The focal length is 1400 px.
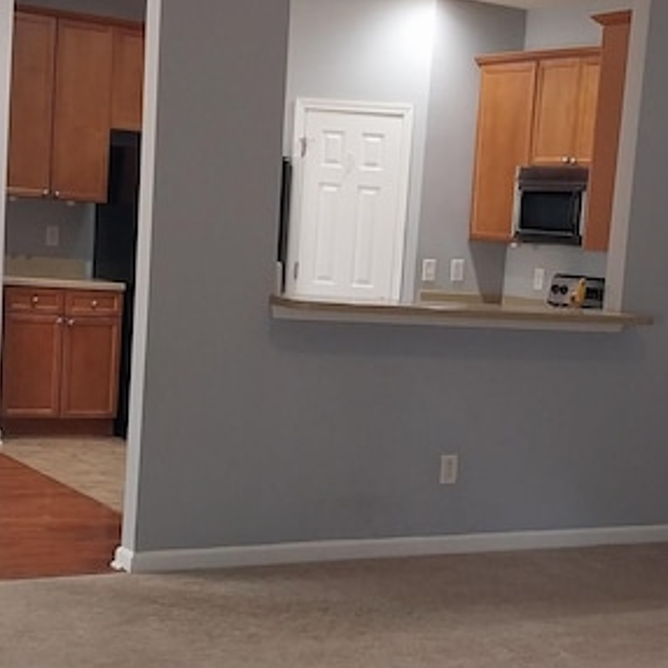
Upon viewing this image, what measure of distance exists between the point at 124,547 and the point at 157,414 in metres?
0.50

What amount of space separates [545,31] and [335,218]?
5.43ft

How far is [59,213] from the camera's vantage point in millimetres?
8120

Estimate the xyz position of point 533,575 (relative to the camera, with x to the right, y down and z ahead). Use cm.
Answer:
(76, 92, 529)

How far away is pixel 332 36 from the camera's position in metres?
8.16

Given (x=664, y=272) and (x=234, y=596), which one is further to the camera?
(x=664, y=272)

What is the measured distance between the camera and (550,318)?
5558 mm

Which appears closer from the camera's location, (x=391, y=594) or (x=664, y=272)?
(x=391, y=594)

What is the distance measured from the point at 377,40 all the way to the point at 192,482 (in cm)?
396

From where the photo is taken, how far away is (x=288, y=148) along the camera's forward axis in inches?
326

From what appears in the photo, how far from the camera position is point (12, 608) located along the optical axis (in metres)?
4.40

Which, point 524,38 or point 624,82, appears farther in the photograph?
point 524,38

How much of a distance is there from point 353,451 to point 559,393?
0.99 meters

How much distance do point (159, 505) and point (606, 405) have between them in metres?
2.01

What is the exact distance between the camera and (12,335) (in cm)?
754

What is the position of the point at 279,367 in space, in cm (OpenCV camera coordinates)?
(-20, 12, 511)

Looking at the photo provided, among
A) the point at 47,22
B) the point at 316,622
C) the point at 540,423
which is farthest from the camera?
the point at 47,22

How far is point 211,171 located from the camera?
192 inches

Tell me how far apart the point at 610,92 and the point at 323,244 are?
221 cm

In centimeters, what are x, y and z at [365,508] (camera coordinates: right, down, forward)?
(12, 67, 537)

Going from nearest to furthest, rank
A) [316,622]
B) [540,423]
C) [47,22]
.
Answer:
[316,622] < [540,423] < [47,22]

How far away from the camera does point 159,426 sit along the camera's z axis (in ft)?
16.0

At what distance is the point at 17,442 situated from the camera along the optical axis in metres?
7.51
